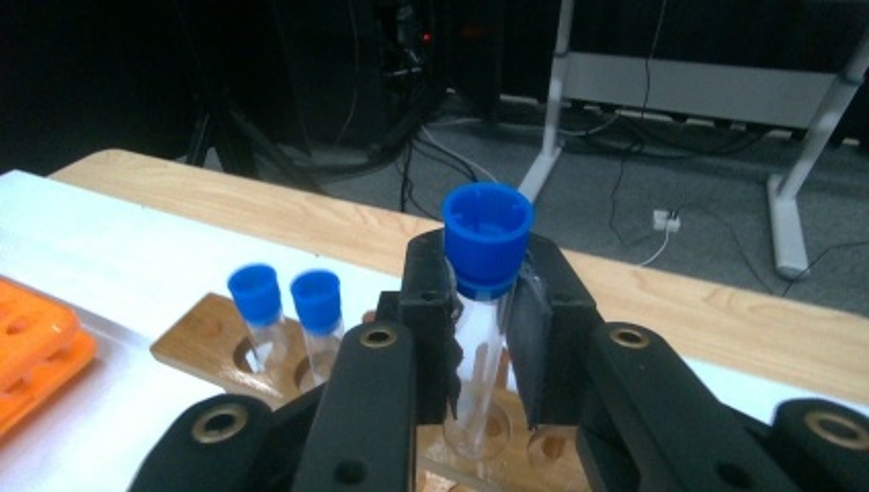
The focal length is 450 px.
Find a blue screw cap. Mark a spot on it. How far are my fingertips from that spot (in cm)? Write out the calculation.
Where the fingertips would meet: at (468, 271), depth ≈ 11.2 cm
Blue screw cap: at (251, 283), depth ≈ 15.5 cm
Forward = object depth - fingertip depth = 15.5 - 11.2 = 4.3 cm
Right of the fingertips ≈ -7.3 cm
Down from the fingertips ≈ 0.7 cm
Total distance = sqrt(forward^2 + right^2 + down^2) = sqrt(4.3^2 + (-7.3)^2 + 0.7^2) = 8.5 cm
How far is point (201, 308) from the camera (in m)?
0.198
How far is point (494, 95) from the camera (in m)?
1.538
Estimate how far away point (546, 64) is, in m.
1.913
